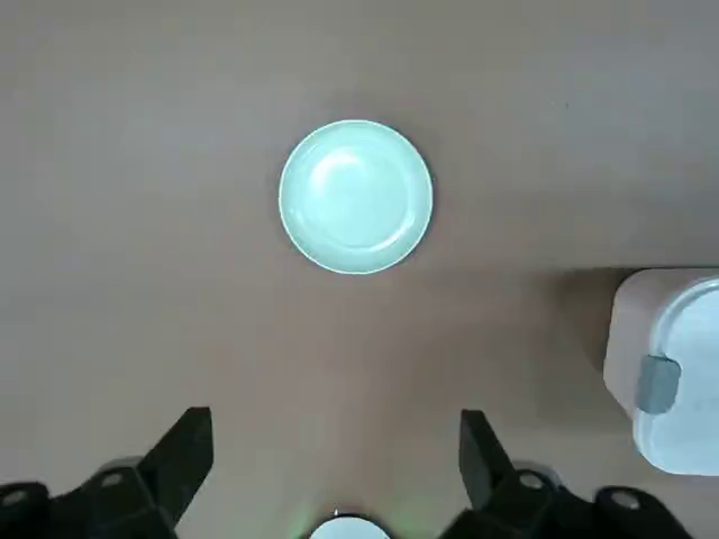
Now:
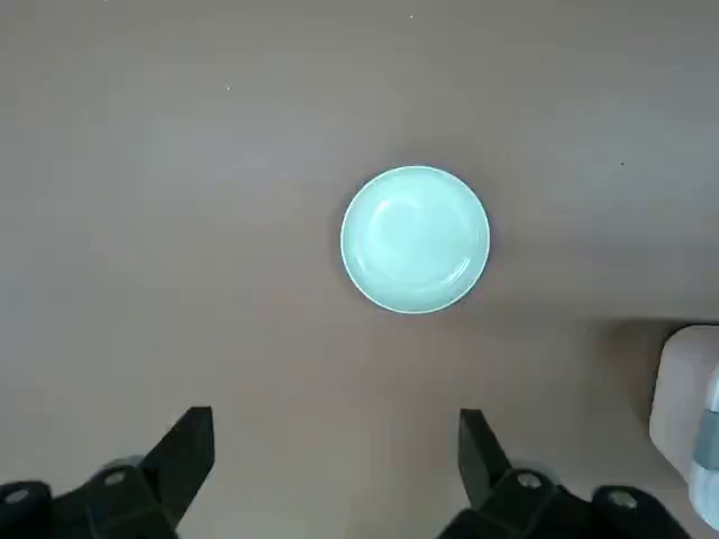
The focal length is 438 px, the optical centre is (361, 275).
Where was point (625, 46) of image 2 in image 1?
out of view
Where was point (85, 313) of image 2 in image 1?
[29, 296]
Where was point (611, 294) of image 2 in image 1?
[561, 242]
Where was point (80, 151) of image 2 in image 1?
out of view
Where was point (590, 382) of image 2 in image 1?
[544, 332]
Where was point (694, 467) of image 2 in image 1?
[637, 409]
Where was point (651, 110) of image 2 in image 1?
[594, 45]
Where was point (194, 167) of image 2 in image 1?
[122, 136]
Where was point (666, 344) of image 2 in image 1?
[618, 289]
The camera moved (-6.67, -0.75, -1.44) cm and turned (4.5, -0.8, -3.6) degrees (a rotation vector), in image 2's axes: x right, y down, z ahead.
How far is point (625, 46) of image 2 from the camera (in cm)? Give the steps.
Match in image 1: out of view, so can't triangulate
Estimated depth ≈ 55.2 cm
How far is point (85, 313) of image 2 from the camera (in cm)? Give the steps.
Match in image 1: (29, 296)
Lens distortion: small
Corrected for the turn = (29, 296) rotated by (-4.5, 0.8, 3.6) degrees = (35, 310)
Shift in x = 35 - 85 = -50 px
Pixels from centre = 35 - 361 = -326 px
Depth = (focal length × move right - pixels from centre × move ahead) / shift = (438 × (-6.67) - (-326) × (-1.44)) / (-50) = (-2921.46 - 469.44) / (-50) = -3390.9 / (-50) = 67.8 cm
